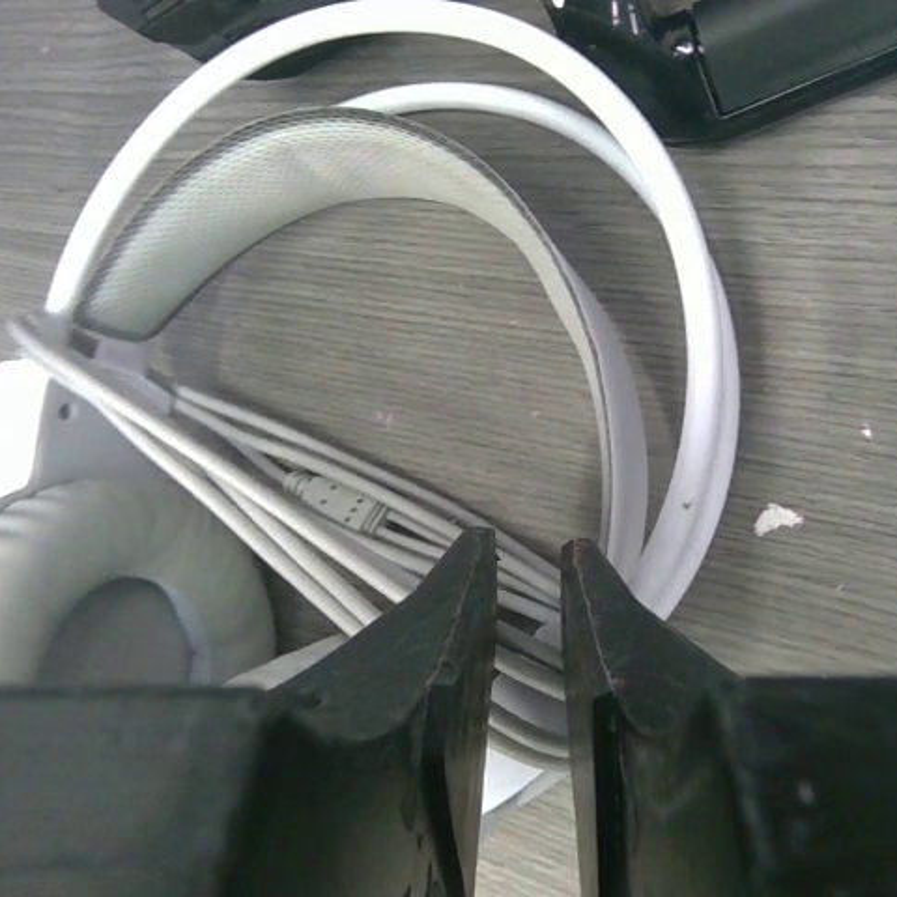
[request] distance from fingertips to the headphones? Round it.
[reply] 11 centimeters from the fingertips.
